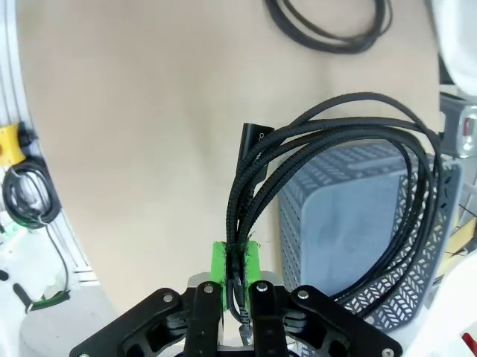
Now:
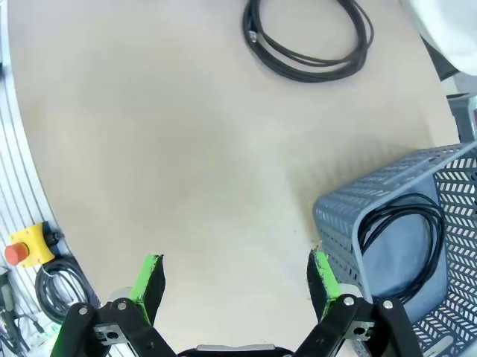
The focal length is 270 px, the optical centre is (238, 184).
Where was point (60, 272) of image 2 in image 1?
[28, 173]
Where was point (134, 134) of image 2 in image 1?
[127, 56]
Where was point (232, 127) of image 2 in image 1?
[223, 70]
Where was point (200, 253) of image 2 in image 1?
[165, 181]
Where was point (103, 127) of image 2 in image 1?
[98, 43]
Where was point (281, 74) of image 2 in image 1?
[286, 33]
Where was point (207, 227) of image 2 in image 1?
[177, 158]
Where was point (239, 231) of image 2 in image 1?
[206, 168]
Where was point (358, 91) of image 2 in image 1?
[355, 71]
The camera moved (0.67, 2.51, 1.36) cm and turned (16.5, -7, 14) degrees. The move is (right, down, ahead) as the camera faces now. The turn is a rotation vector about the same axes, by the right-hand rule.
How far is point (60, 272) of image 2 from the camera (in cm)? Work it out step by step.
Match in image 1: (28, 173)
Lens distortion: too large to triangulate
Depth: about 42.1 cm
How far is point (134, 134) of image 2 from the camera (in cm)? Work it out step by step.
Match in image 1: (127, 56)
Lens distortion: too large to triangulate
Depth: about 29.6 cm
